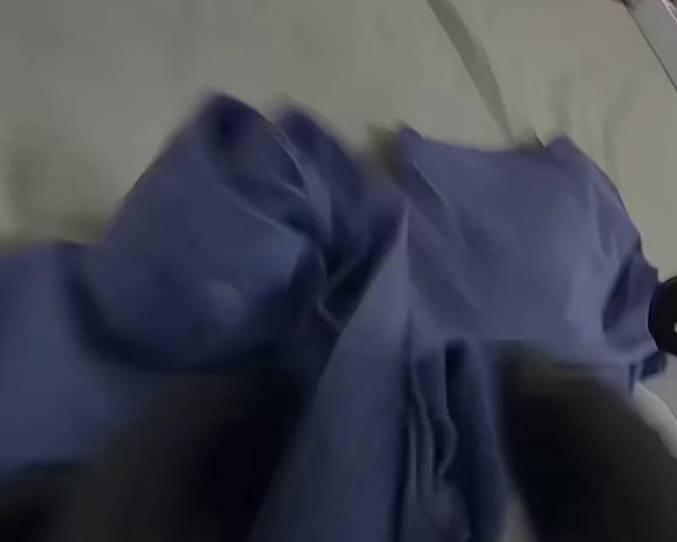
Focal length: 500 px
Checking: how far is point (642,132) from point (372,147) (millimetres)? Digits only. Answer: 374
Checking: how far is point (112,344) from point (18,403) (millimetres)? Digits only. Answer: 35
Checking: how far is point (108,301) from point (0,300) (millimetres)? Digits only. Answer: 35
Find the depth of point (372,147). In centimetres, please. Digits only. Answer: 25.7
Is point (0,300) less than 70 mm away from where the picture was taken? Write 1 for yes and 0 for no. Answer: 0
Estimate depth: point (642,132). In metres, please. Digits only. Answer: 0.454
